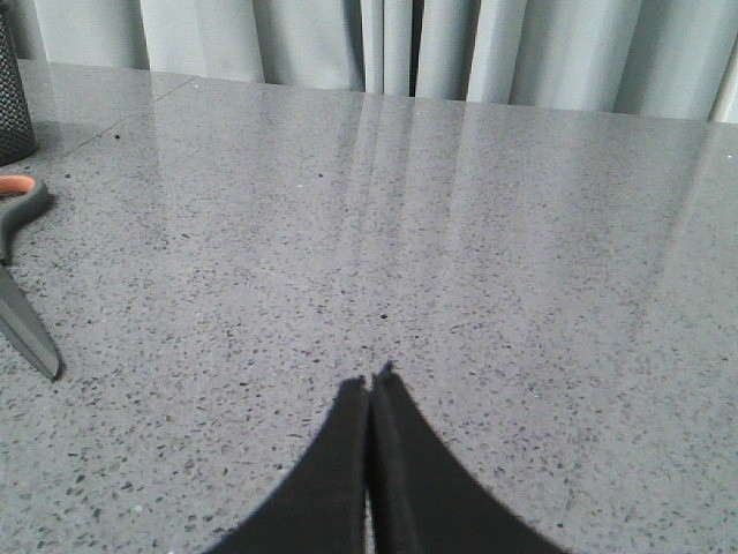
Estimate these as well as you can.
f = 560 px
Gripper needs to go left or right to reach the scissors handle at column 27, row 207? Left.
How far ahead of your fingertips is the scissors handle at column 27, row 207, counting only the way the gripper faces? 0.209 meters.
